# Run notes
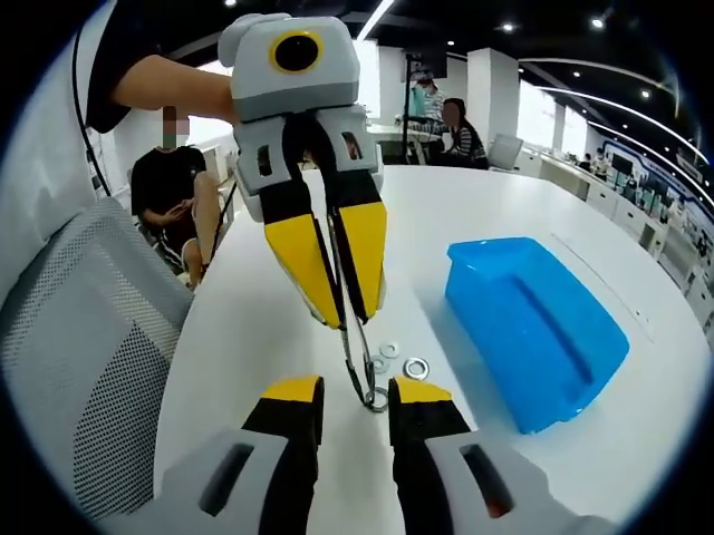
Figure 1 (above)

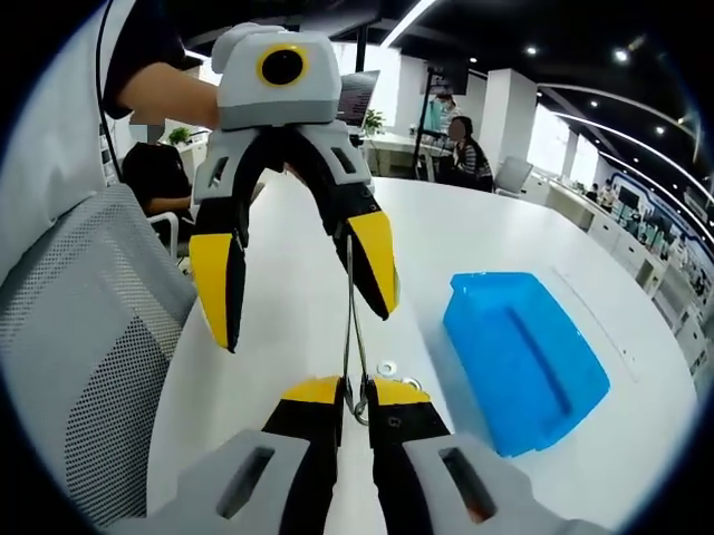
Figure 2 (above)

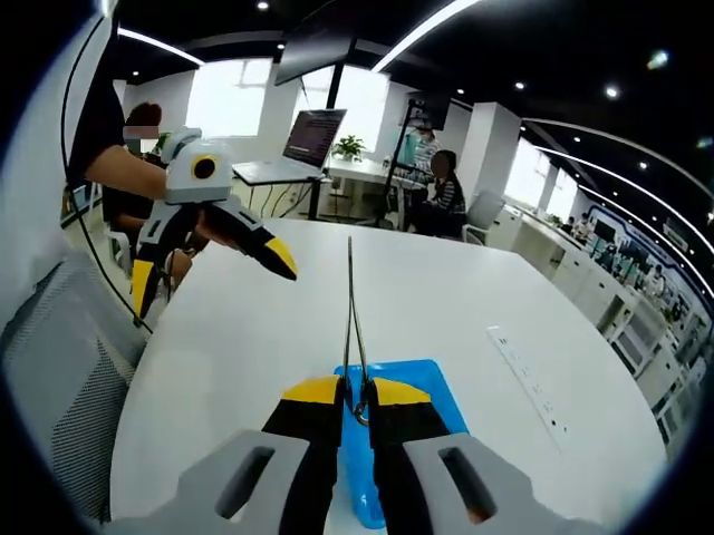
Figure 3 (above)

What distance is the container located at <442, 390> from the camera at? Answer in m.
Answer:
0.224 m
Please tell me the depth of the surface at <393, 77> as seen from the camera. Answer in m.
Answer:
3.171 m
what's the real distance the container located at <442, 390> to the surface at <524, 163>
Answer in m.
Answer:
5.641 m
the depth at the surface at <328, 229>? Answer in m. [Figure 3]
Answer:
0.653 m
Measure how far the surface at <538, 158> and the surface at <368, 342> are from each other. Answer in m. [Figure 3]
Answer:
6.044 m
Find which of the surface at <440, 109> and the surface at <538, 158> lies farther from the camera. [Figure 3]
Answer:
the surface at <538, 158>
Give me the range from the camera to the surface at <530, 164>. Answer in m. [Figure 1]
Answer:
2.093 m
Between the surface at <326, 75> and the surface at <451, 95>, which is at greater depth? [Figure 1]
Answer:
the surface at <451, 95>
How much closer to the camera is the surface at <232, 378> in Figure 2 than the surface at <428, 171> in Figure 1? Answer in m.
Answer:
0.461 m
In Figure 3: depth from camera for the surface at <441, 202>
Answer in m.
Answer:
1.996 m
